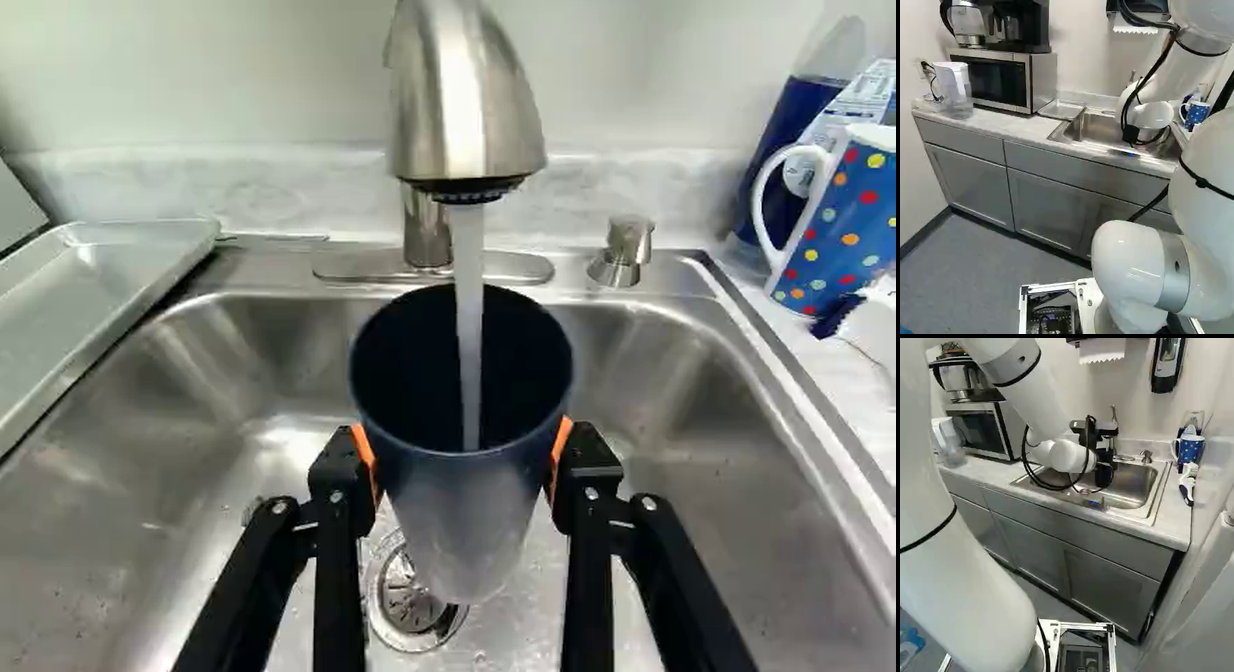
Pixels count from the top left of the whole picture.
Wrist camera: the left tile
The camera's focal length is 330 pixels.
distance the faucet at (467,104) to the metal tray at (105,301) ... 412 millimetres
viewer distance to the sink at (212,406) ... 369 millimetres
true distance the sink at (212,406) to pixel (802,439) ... 524 millimetres
